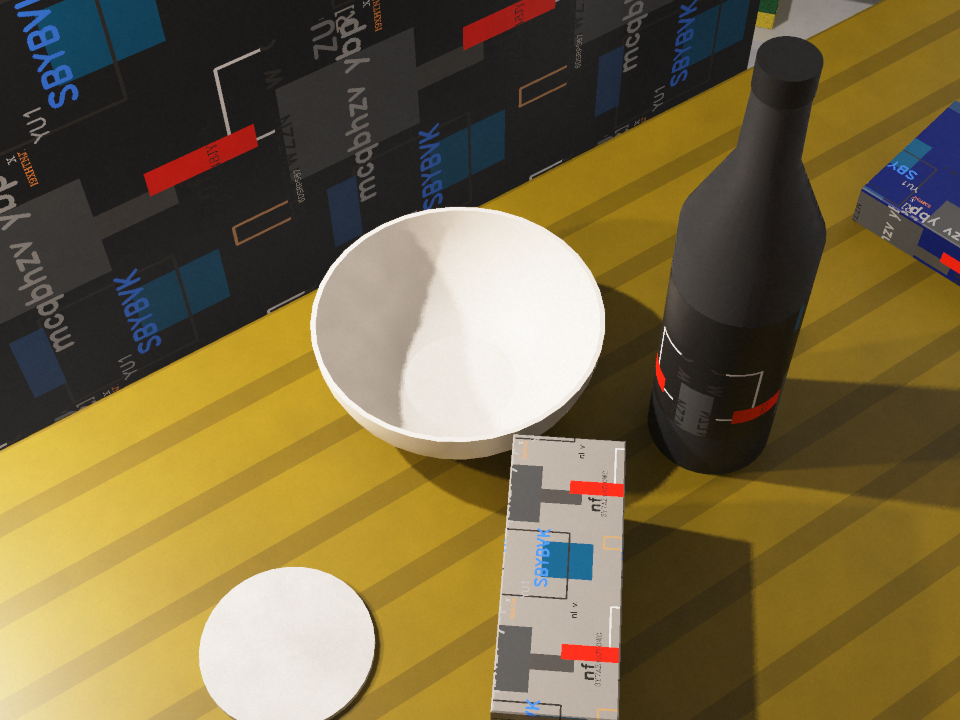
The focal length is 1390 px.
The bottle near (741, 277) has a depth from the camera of 698 mm.
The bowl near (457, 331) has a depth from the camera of 909 mm.
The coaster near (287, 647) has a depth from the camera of 783 mm.
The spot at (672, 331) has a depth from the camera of 770 mm.
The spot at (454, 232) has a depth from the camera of 896 mm.
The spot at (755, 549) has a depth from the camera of 820 mm.
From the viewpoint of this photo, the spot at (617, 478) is 750 mm away.
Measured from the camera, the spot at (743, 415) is 797 mm away.
